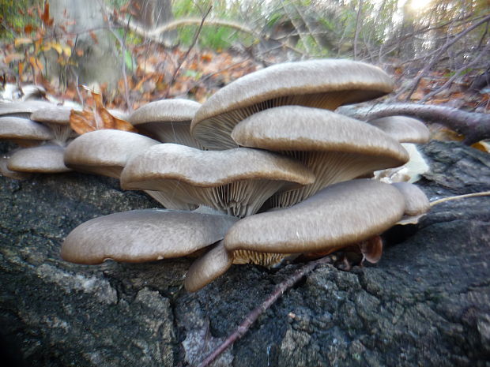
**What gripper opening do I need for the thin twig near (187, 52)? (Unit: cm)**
0.3 centimeters

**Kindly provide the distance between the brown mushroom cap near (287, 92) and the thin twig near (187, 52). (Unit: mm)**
290 millimeters

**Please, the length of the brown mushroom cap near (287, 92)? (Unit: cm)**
9.4 centimeters

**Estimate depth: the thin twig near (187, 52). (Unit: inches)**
16.9 inches

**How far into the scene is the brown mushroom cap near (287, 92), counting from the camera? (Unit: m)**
0.173 meters

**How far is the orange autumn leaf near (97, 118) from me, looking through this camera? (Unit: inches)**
9.5 inches

